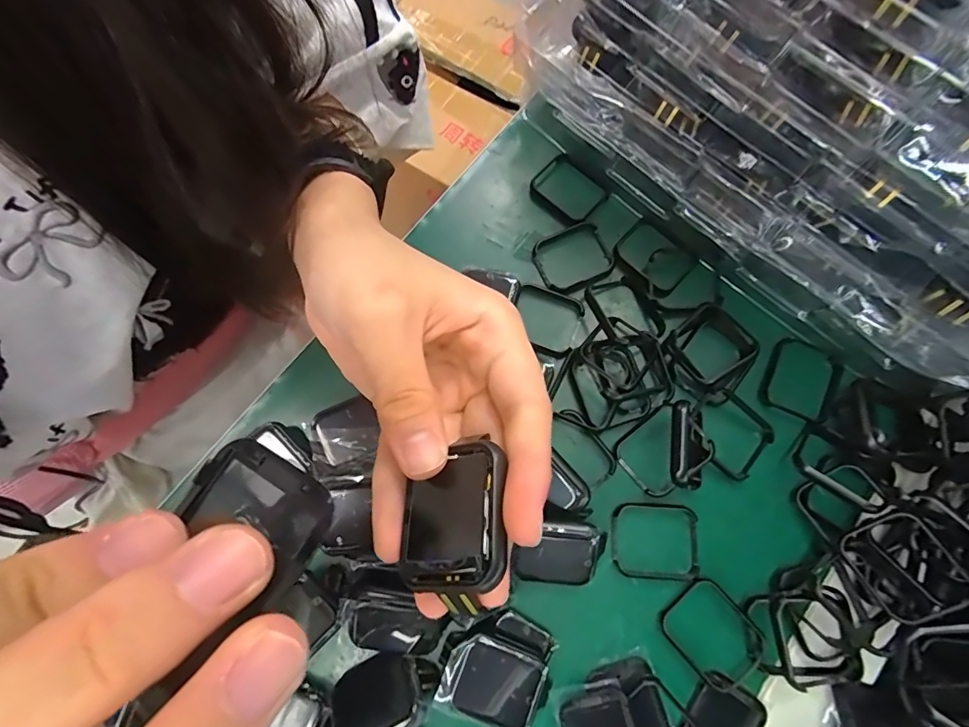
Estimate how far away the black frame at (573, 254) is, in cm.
29.8
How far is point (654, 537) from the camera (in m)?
0.24
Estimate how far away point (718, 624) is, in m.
0.23
